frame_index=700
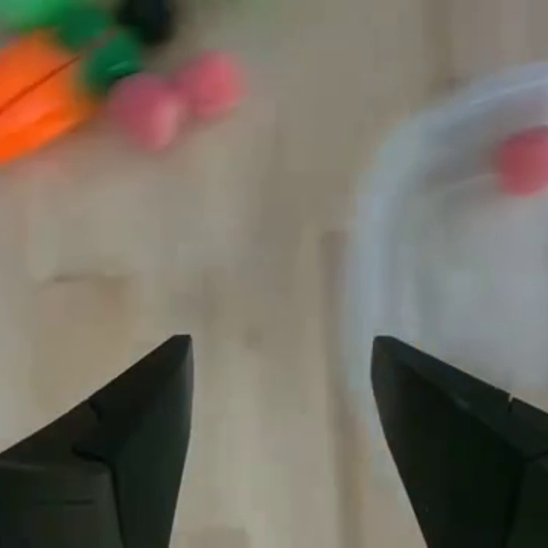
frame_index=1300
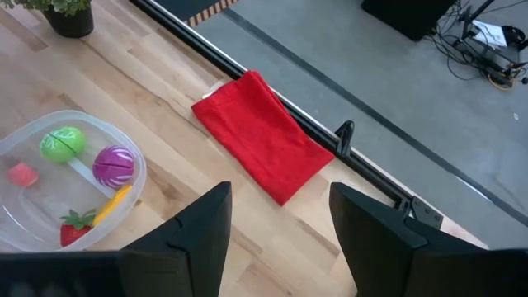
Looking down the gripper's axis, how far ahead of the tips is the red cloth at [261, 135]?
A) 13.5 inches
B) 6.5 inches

A

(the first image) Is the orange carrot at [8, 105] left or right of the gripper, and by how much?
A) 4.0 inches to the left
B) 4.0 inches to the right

A

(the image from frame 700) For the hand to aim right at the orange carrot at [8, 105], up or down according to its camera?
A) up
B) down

A

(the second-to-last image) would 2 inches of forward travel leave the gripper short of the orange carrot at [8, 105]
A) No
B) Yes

B

